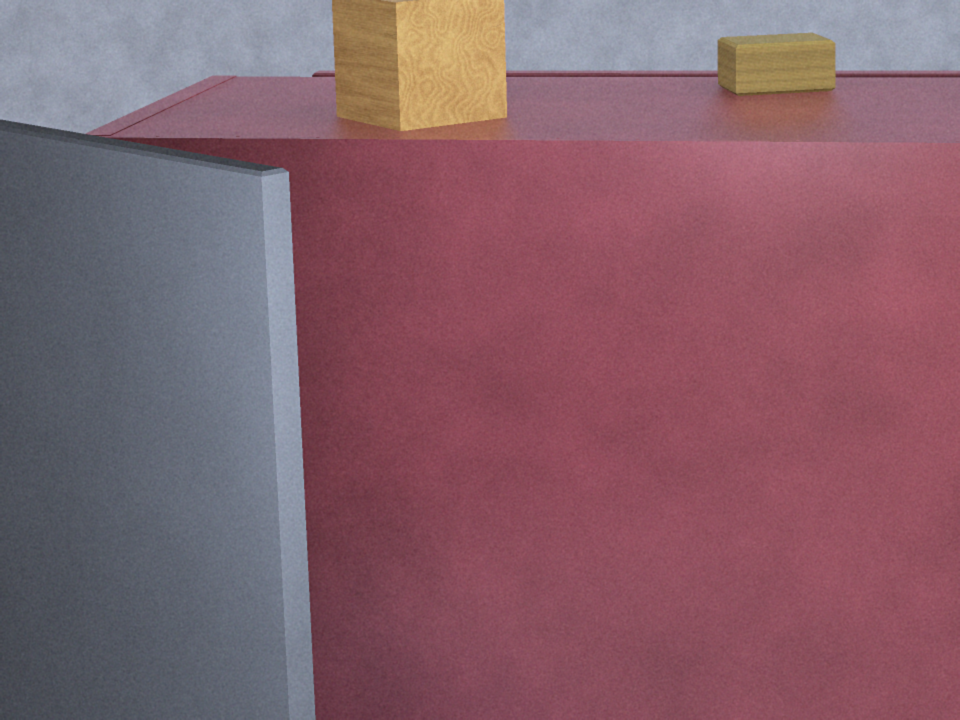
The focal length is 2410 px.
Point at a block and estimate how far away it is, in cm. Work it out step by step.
Position in the image: (776, 64)
Opposite edges: (718, 67), (835, 61)
Size in the image = √((835 − 718)² + (67 − 61)²) = 117 px
Physical size ≈ 5.3 cm
Depth = focal length × physical size / size in the image = 2410 × 5.3 / 117 = 109.2 cm
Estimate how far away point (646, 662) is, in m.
1.02
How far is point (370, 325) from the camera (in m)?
1.01
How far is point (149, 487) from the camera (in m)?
0.61
